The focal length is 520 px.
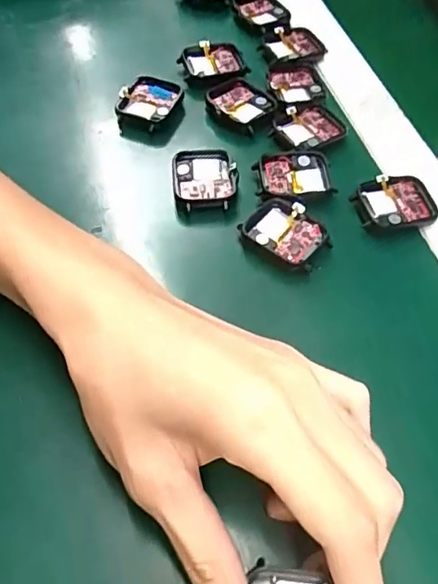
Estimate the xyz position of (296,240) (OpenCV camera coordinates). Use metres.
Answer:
(0.044, -0.029, 0.292)

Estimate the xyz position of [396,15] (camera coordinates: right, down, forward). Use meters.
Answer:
(0.272, -0.422, 0.802)

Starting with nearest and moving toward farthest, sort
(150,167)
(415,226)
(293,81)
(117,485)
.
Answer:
(117,485) < (415,226) < (293,81) < (150,167)

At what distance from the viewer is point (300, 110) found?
0.351 m

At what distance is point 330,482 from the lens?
0.530 ft

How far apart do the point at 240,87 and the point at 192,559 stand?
301 millimetres

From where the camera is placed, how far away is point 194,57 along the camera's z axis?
1.268ft

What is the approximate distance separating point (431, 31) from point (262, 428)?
0.877m

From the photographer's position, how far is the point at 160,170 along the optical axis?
0.549 m

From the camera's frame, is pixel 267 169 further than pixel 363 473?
Yes

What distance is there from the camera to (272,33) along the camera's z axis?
1.323 feet

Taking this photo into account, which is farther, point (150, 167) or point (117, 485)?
point (150, 167)

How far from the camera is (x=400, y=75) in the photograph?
885mm

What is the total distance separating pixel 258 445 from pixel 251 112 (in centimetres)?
25.3

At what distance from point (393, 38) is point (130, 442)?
0.848 m

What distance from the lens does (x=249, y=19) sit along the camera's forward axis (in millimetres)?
418

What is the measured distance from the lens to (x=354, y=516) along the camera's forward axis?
160 millimetres

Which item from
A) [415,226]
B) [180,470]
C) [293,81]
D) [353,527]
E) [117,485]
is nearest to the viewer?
[353,527]

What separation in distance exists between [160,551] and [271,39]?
0.359 m

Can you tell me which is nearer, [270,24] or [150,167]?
[270,24]

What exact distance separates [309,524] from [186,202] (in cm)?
19.5

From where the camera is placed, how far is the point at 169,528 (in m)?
0.179

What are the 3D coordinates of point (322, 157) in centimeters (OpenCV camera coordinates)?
(6.6, -8.6, 33.1)
